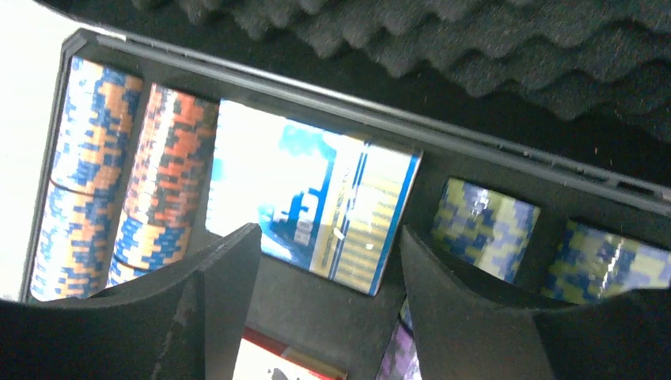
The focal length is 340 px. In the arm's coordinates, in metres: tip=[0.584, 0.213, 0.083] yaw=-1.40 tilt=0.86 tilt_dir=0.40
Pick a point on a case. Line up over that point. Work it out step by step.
Case: at (585, 173)
Where the gripper would land: (329, 230)
Gap right in the picture ≈ 0.103 m
Gap up in the picture ≈ 0.025 m
Picture right, in the arm's axes = (cos(yaw), sin(yaw)) = (cos(-1.40), sin(-1.40)) = (0.170, -0.985)
Picture up, in the arm's axes = (-sin(yaw), cos(yaw)) = (0.985, 0.170)
Move = gap right * picture right + gap up * picture up = 0.103 * (0.170, -0.985) + 0.025 * (0.985, 0.170) = (0.042, -0.097) m
Target = tip + move = (0.584, 0.213) + (0.042, -0.097) = (0.626, 0.116) m
Length of the move = sqrt(0.042^2 + (-0.097)^2) = 0.106 m
Already lined up (within 0.02 m)? 0.106 >= 0.02, so no
